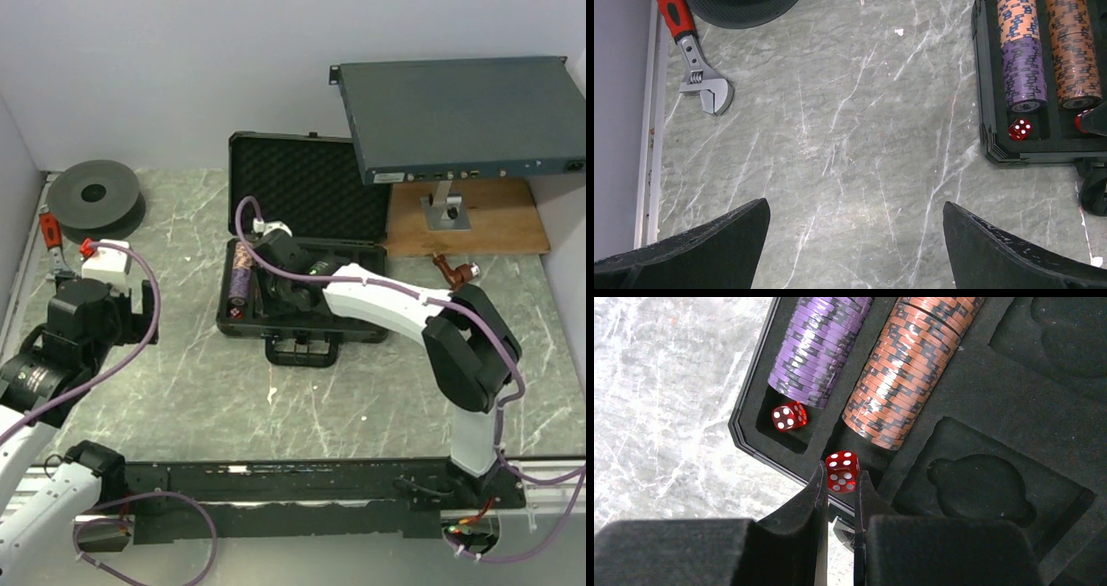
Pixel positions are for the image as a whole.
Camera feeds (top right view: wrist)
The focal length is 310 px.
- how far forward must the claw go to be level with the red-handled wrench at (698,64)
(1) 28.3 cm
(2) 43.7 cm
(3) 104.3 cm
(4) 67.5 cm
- (1)
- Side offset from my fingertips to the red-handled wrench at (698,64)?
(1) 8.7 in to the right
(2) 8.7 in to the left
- (2)
